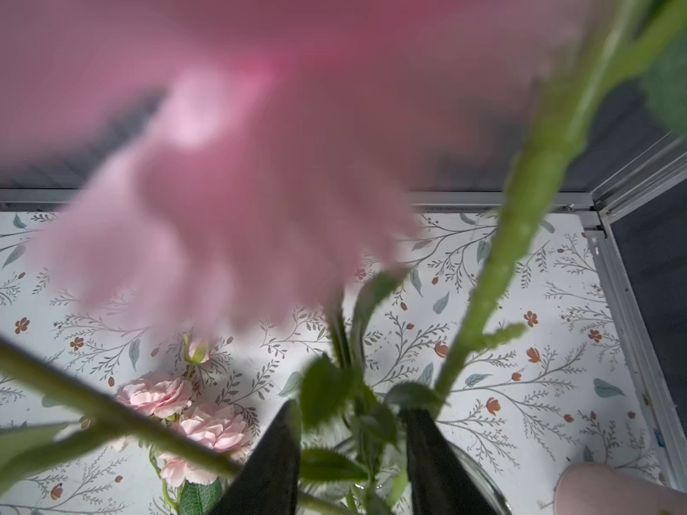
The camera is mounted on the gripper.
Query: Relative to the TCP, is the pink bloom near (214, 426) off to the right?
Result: No
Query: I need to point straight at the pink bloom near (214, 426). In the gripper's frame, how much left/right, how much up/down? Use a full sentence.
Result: To line the gripper up with the pink bloom near (214, 426) in its own frame, it should move 125 millimetres left and 154 millimetres down.
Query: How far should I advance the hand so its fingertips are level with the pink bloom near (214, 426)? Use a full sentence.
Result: The pink bloom near (214, 426) lies ahead of the gripper tips, along the gripper axis, by 101 millimetres.
